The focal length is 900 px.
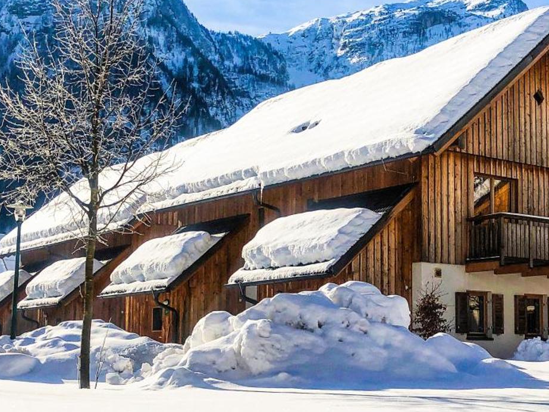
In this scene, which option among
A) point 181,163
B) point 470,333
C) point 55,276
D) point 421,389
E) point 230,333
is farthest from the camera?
point 55,276

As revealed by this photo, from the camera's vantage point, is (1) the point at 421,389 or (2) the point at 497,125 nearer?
(1) the point at 421,389

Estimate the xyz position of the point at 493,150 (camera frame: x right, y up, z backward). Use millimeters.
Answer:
(5494, 1402, -22257)

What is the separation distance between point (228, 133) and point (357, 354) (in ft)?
71.2

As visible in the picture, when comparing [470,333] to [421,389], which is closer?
[421,389]

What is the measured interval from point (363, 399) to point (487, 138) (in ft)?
45.9

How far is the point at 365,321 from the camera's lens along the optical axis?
532 inches

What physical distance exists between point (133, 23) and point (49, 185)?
3.35 metres

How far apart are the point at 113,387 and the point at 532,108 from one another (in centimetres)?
1451

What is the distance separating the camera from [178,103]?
2225 cm

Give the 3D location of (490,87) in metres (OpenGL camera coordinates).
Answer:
(5.00, 2.76, -20.62)

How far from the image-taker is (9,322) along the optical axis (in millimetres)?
34930

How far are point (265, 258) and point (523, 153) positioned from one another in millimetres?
7348

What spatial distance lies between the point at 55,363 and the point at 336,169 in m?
7.90

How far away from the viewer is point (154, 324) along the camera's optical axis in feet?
84.3

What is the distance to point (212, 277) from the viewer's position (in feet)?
81.7

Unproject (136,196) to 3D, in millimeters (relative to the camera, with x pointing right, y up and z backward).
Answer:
(-4281, 284, -29185)

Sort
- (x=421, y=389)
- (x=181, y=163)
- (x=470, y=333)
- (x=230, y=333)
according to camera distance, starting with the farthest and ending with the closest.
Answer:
(x=181, y=163) > (x=470, y=333) > (x=230, y=333) > (x=421, y=389)

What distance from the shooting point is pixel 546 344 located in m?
19.3

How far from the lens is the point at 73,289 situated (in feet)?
97.0

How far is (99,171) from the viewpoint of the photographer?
16.0 meters

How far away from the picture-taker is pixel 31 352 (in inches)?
720
